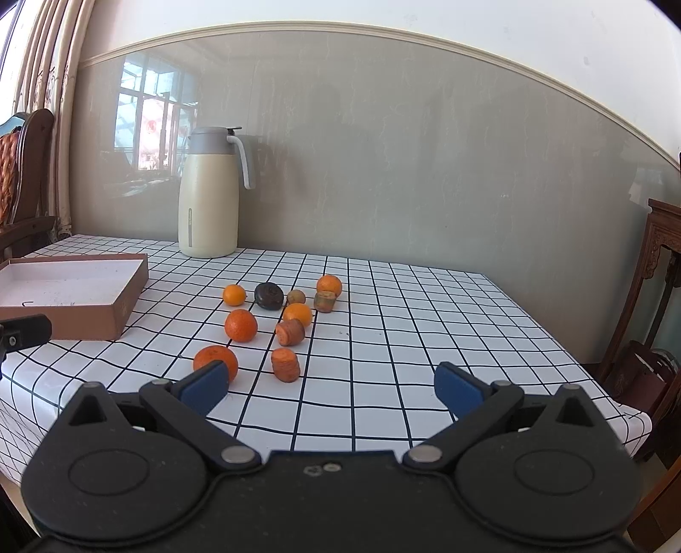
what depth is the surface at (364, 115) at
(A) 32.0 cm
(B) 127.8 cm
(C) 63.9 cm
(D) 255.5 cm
(C)
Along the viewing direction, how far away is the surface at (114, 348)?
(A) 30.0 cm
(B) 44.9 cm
(A)
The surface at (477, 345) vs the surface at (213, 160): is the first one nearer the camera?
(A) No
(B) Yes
(B)
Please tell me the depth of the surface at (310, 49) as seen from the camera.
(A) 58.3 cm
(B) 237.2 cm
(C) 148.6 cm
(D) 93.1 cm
(A)
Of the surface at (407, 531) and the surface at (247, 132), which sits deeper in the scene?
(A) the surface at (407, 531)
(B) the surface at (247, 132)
(B)
